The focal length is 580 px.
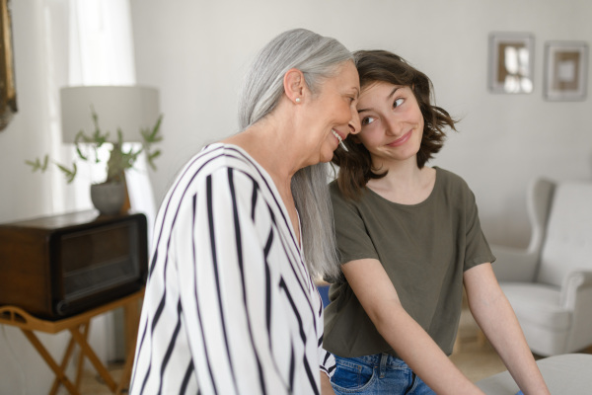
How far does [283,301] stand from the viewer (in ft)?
2.68

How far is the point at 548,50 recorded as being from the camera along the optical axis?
14.9 feet

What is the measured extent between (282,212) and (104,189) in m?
1.84

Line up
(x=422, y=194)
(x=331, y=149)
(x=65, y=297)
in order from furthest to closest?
(x=65, y=297) > (x=422, y=194) > (x=331, y=149)

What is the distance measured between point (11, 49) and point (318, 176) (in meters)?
1.83

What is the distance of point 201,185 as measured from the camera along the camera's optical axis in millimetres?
799

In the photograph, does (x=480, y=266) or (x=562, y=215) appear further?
(x=562, y=215)

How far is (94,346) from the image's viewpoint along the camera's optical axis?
339cm

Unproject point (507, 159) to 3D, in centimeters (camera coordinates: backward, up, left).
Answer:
(-458, 30, -168)

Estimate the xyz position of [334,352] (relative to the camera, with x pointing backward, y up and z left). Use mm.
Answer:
(-1312, -352, -89)

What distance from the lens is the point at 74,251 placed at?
2.28 m

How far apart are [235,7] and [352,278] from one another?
3.26 metres

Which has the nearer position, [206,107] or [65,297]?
[65,297]

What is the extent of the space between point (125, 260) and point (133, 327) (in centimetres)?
61

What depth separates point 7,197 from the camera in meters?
2.51

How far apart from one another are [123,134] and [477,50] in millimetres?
2983

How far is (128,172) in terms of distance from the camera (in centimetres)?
341

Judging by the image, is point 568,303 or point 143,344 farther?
point 568,303

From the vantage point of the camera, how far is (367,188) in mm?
1334

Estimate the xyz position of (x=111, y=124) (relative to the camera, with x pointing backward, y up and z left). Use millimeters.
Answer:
(-2557, 322, 822)

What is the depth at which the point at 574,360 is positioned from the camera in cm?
145

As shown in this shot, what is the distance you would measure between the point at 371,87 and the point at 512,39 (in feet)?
12.1

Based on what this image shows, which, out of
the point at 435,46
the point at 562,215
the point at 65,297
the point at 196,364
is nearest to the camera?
the point at 196,364
